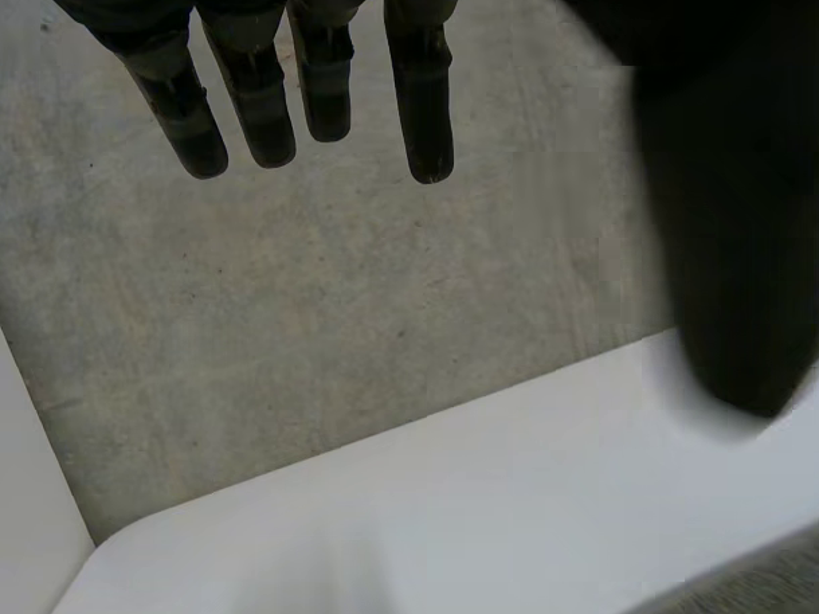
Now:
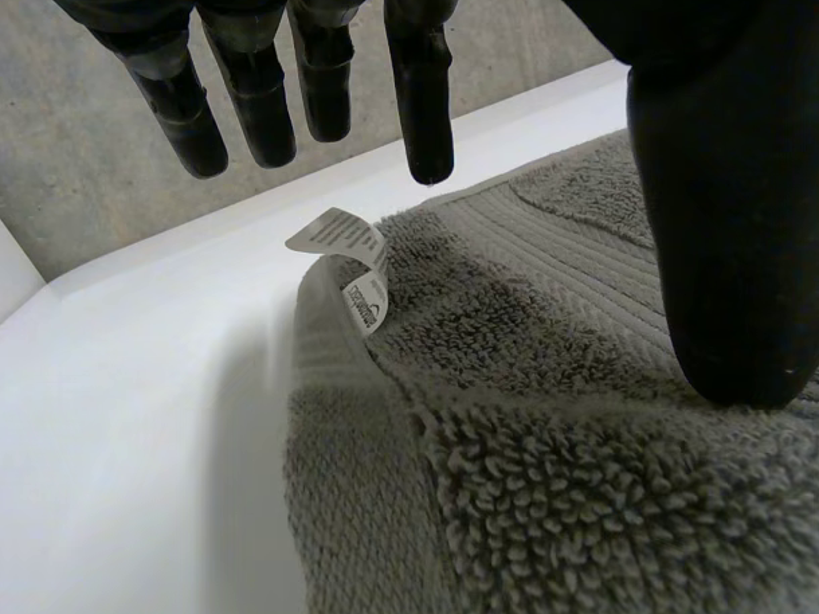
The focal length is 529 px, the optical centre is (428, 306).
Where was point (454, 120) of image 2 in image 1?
[508, 389]
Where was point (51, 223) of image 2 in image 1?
[112, 480]
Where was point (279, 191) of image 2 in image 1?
[338, 460]
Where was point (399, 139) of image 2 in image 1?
[454, 405]
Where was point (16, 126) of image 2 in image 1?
[103, 392]
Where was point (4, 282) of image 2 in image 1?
[57, 559]
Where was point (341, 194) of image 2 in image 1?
[406, 492]
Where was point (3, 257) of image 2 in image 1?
[61, 526]
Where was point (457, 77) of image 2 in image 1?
[512, 350]
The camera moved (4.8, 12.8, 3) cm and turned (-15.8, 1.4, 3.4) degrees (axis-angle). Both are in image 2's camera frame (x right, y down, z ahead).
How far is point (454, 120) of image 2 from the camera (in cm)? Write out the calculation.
In image 1: (508, 389)
Lens distortion: small
Corrected for the turn = (508, 389) rotated by (15.8, -1.4, -3.4) degrees = (495, 238)
Disparity in y = 238 − 120 = 118 px
Pixels from centre = 238 − 306 = -68 px
Depth = (focal length × move down − pixels from centre × move ahead) / disparity = (529 × 12.8 − (-68) × 3) / 118 = (6771.2 − (-204)) / 118 = 6975.2 / 118 = 59.1 cm
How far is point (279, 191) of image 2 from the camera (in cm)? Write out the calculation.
In image 1: (338, 460)
Lens distortion: small
Corrected for the turn = (338, 460) rotated by (15.8, -1.4, -3.4) degrees = (333, 316)
Disparity in y = 316 − 191 = 125 px
Pixels from centre = 316 − 306 = 10 px
Depth = (focal length × move down − pixels from centre × move ahead) / disparity = (529 × 12.8 − 10 × 3) / 125 = (6771.2 − 30) / 125 = 6741.2 / 125 = 53.9 cm
